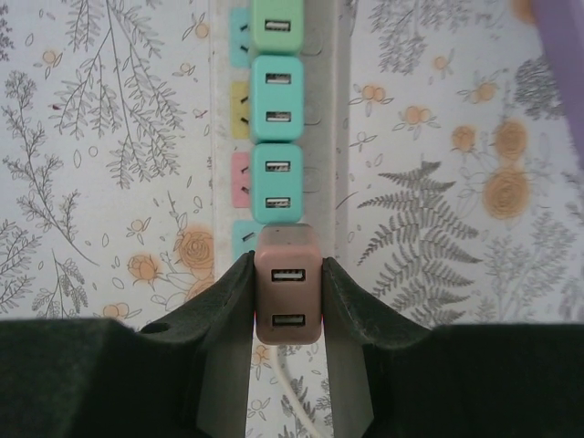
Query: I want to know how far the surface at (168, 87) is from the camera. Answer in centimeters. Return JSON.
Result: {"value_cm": 23.7}
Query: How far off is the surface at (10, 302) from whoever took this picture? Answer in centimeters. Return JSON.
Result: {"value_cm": 23.8}
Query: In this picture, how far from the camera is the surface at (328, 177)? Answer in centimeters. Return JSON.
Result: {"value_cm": 22.8}
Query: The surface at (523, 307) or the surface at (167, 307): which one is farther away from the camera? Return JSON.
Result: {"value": "surface at (523, 307)"}
